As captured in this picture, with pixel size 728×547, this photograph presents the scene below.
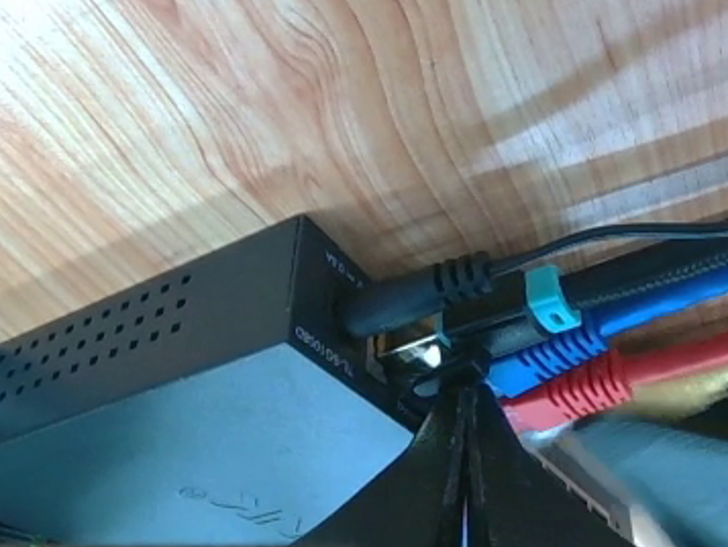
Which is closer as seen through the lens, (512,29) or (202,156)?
(512,29)

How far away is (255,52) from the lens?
0.362ft

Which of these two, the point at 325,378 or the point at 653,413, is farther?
the point at 653,413

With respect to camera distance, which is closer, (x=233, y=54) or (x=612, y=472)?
(x=233, y=54)

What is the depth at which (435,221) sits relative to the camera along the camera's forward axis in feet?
0.442

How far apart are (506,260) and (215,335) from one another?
0.165 ft

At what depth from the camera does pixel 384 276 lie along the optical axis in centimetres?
14.8

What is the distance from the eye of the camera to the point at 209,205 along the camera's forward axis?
13.5cm

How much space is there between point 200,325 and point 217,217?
0.060ft

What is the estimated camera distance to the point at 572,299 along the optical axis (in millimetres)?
128

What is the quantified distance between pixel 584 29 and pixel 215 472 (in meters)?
0.108

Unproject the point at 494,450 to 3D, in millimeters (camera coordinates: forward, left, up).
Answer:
(106, -18, -24)

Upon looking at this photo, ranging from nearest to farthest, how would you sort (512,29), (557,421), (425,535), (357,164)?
(425,535), (512,29), (357,164), (557,421)

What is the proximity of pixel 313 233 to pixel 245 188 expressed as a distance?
13 mm

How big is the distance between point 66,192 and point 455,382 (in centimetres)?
7.1

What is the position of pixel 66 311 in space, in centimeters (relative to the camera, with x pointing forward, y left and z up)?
(16.2, 5.7, -0.7)

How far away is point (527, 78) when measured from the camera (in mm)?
110

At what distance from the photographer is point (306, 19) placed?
4.15 inches

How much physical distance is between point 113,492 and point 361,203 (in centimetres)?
8.6

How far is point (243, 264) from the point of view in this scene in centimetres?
13.7

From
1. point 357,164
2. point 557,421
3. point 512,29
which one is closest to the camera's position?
point 512,29

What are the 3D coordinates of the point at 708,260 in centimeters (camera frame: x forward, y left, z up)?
(12.2, -5.5, 0.2)

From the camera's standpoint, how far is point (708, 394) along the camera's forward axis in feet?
0.496
